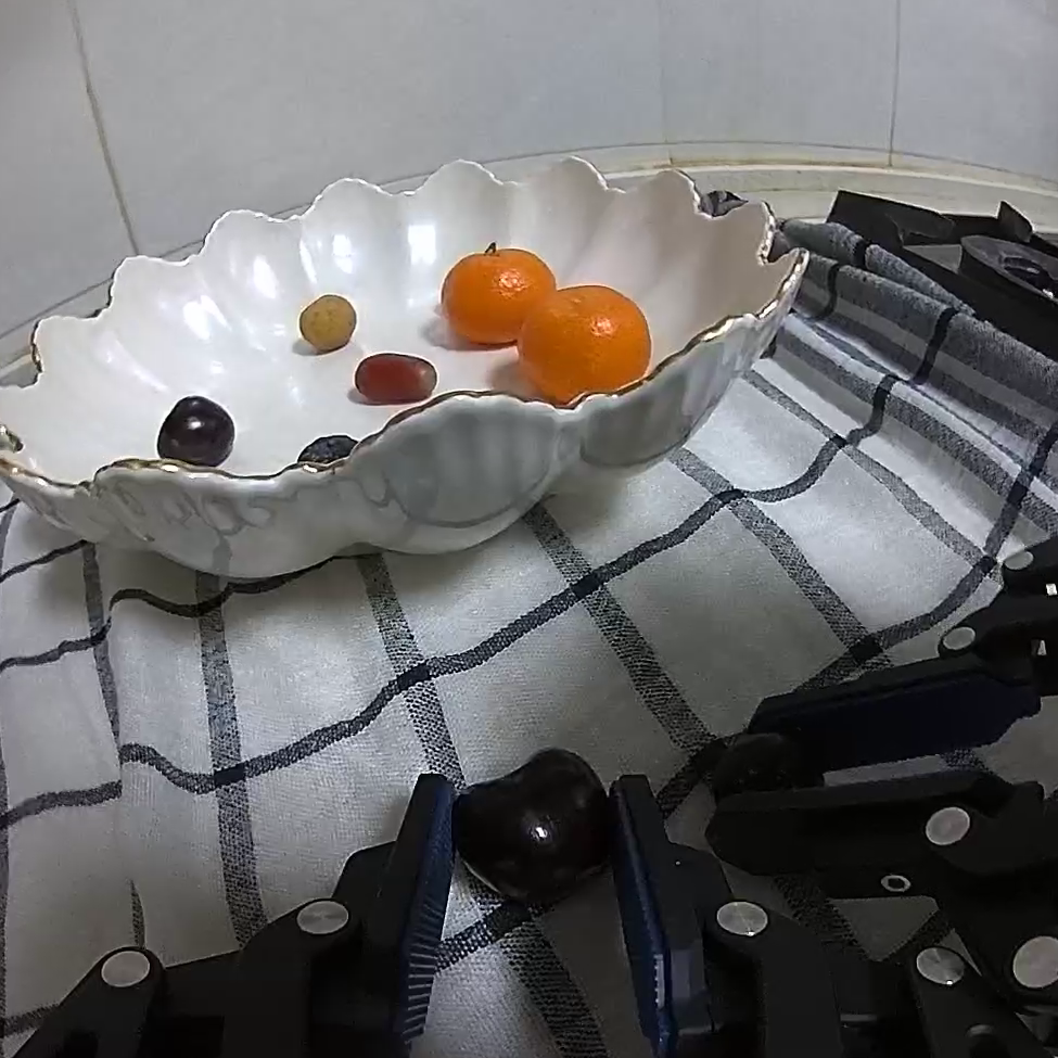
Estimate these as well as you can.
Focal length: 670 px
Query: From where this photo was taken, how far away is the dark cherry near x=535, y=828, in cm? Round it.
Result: Around 11 centimeters.
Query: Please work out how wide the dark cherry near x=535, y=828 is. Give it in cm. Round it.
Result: Around 3 centimeters.
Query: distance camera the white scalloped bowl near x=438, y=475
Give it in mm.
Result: Around 124 millimeters.
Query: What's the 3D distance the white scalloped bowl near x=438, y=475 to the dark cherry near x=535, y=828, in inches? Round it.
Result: Around 3 inches.
